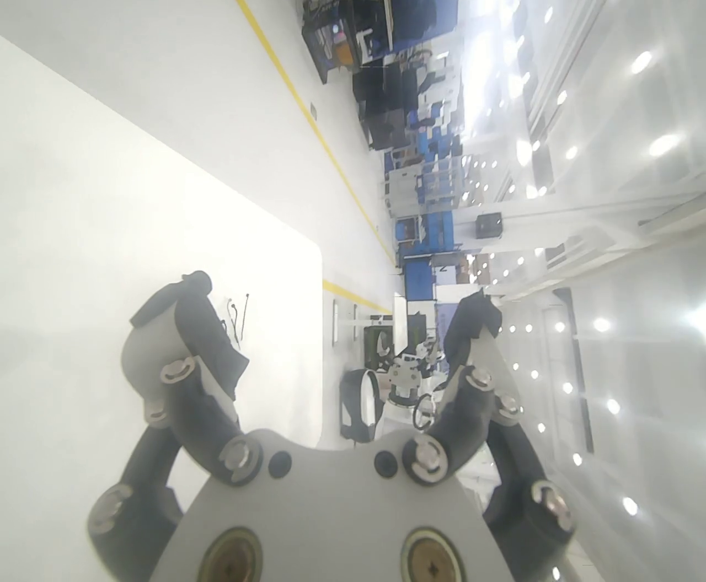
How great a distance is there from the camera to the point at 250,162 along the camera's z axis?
1471mm

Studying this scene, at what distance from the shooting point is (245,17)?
1.500 m

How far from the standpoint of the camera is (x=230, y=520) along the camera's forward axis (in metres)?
0.051

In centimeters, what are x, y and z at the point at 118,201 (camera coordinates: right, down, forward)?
(-26.0, -10.2, 29.0)

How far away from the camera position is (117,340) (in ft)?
0.914

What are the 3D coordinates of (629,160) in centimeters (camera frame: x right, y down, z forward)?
(515.4, -228.2, 437.4)

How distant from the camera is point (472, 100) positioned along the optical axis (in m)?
5.348

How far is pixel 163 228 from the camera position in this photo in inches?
13.21

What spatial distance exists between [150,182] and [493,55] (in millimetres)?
7100

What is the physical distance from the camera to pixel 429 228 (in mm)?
6323

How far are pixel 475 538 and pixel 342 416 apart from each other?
2.758 meters

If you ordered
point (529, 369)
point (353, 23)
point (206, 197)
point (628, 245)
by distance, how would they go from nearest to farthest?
point (206, 197) → point (353, 23) → point (628, 245) → point (529, 369)

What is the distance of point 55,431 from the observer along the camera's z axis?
22.8 centimetres

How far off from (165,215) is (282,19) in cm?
248.3

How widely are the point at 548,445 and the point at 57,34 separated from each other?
26.637 feet

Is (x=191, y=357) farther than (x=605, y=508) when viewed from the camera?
No

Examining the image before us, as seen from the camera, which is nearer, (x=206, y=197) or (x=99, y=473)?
(x=99, y=473)

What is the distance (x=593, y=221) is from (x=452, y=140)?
3.478 meters

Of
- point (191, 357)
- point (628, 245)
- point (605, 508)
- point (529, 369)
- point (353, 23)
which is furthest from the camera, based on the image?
point (529, 369)

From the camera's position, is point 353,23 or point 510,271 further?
point 510,271

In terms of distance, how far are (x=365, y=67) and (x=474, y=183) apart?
409.5 centimetres

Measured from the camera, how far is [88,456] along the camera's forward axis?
0.248m

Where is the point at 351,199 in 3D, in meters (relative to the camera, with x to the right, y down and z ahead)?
(0.163, -1.201, 3.285)
